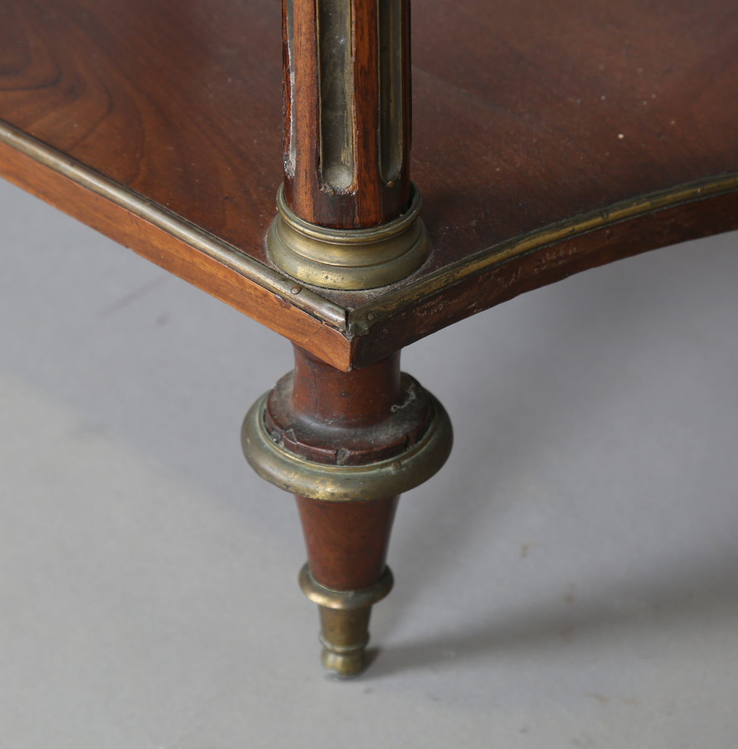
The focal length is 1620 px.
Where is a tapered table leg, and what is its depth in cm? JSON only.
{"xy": [345, 479], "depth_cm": 53.3}
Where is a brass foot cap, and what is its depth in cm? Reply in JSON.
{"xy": [344, 662], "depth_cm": 62.6}
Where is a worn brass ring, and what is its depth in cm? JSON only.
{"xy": [345, 475], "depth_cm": 53.3}
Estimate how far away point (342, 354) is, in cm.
47.2
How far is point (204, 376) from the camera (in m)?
0.797
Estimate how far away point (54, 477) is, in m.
0.726
